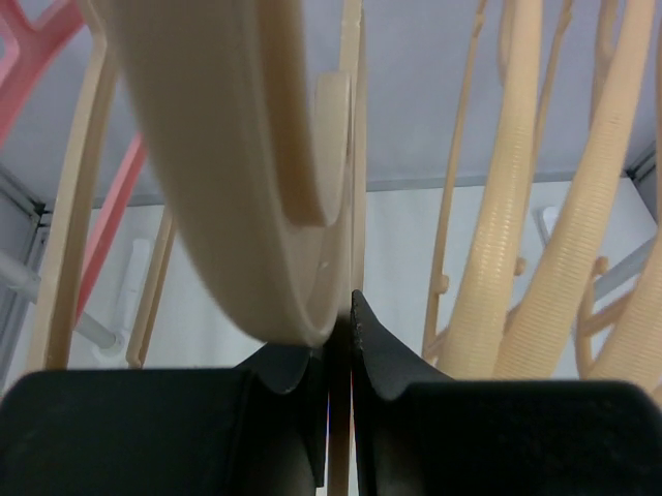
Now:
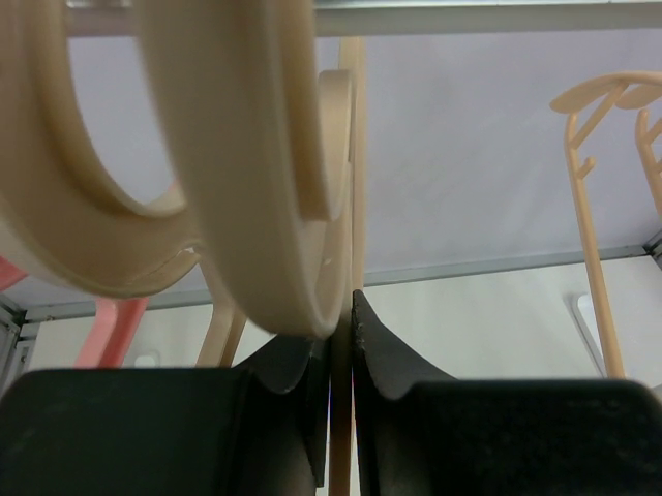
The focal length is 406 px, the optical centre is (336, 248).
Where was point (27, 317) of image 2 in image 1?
[46, 209]
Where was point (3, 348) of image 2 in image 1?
[27, 236]
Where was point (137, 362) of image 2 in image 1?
[134, 244]
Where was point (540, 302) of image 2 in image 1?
hidden
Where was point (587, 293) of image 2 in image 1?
[553, 207]
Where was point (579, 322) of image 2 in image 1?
[544, 234]
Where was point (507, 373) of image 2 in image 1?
[467, 273]
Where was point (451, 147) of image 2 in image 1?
[413, 47]
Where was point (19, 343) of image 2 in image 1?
[39, 229]
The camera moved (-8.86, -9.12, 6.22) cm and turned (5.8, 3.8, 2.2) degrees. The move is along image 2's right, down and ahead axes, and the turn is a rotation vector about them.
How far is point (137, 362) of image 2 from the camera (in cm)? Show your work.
In image 1: (134, 244)
Lens distortion: small
With the camera's turn undone = (134, 244) rotated by (-5.8, -3.8, -2.2) degrees = (99, 294)
Disparity in y = 294 − 362 = -68 px
Pixels from centre = 294 − 248 = 46 px
Depth = (focal length × move down − pixels from centre × move ahead) / disparity = (406 × (-9.12) − 46 × 6.22) / (-68) = (-3702.72 − 286.12) / (-68) = -3988.84 / (-68) = 58.7 cm
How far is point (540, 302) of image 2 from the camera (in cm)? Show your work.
In image 1: hidden, so can't triangulate
Depth ≈ 70.9 cm
